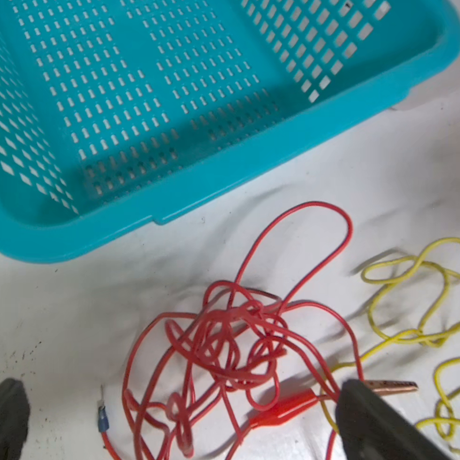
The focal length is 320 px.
Putting the red-sleeved alligator clip @ x=284, y=408 into the spot the bare copper-coloured clip @ x=388, y=384 currently occupies means moving it which way in the image, left or right?
Answer:
right
If the perforated teal plastic basket @ x=75, y=239 were nudged away from the picture's centre line, which way would it travel, right or left?
Answer:
left
Suppose I rotate this shot 90° counterclockwise to make it portrait. Will the bare copper-coloured clip @ x=388, y=384 sit lower or higher in the frame than the red-sleeved alligator clip @ x=284, y=408?
Answer:
higher
Is a small rightward camera yaw a good way to centre the perforated teal plastic basket @ x=75, y=239?
Answer:
no
